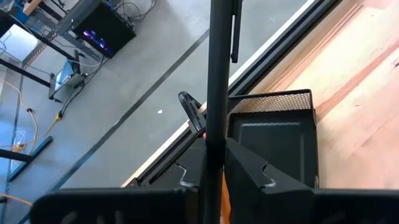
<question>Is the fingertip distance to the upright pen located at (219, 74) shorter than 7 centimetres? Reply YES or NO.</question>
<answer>YES</answer>
